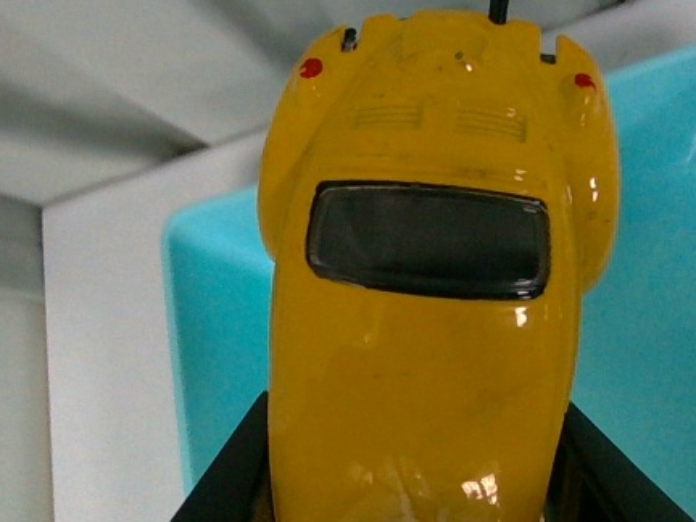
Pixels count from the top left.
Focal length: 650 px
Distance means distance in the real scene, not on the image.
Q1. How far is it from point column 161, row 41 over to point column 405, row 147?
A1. 21.4 cm

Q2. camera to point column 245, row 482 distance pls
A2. 7.2 cm

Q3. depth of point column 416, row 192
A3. 7.3 cm

